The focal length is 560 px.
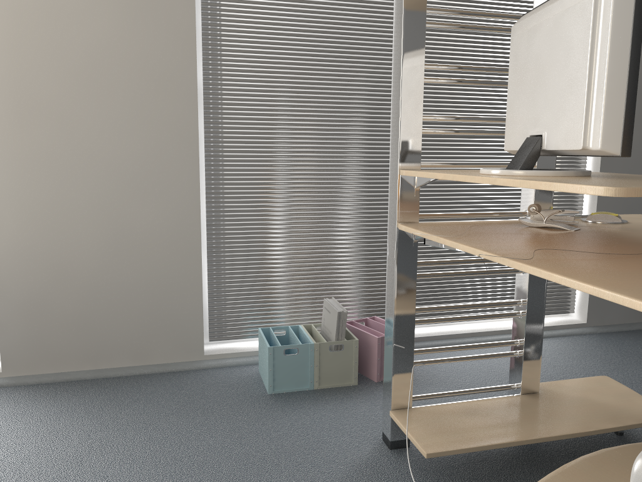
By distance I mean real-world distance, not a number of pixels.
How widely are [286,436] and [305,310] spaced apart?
824 mm

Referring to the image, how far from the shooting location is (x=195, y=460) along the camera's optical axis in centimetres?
170

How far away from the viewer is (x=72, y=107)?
2158mm

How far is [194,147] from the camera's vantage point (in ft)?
7.55

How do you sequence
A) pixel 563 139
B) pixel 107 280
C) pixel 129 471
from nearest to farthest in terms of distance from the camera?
pixel 563 139 → pixel 129 471 → pixel 107 280

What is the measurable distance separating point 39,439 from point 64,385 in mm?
445

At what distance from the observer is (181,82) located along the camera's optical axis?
2.25 meters

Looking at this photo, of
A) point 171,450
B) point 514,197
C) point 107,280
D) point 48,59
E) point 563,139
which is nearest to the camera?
point 563,139

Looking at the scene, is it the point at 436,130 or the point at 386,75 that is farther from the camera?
the point at 386,75

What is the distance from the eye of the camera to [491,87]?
268 cm

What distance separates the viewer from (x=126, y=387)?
2.23 meters

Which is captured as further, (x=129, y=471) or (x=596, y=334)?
(x=596, y=334)

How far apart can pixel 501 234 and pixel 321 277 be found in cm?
127

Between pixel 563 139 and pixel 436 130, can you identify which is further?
pixel 436 130

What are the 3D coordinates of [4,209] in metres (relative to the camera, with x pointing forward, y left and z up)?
(2.15, 1.22, 0.12)

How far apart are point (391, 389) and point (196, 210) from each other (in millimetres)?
1125

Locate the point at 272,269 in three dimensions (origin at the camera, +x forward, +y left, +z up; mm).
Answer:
(2544, 222, -131)

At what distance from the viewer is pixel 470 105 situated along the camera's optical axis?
2.67 meters

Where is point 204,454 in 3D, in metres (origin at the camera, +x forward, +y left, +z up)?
(1.74, 0.37, -0.67)

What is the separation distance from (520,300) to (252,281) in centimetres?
118

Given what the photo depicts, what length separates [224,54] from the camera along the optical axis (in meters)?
2.34

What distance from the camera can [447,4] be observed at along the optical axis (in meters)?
2.56

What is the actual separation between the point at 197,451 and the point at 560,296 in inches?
82.9
